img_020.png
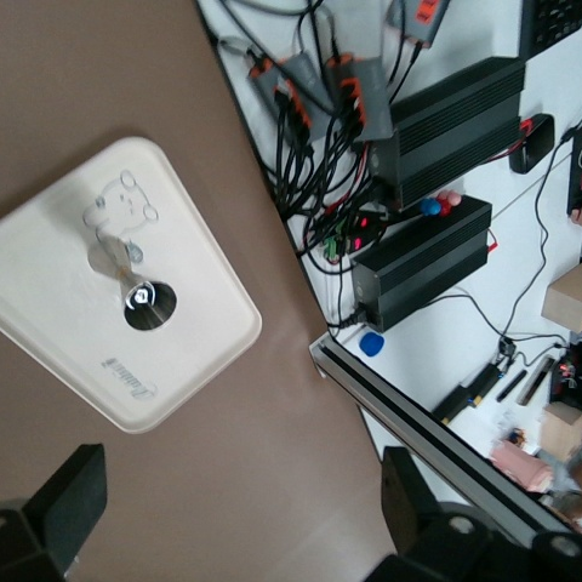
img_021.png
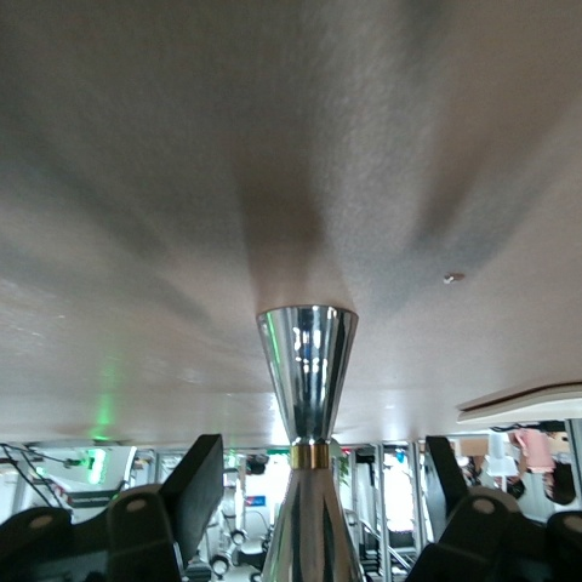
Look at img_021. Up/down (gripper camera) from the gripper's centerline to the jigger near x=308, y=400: up
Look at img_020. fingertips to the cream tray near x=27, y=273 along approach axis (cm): 27.4
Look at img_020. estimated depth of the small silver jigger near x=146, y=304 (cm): 38.0
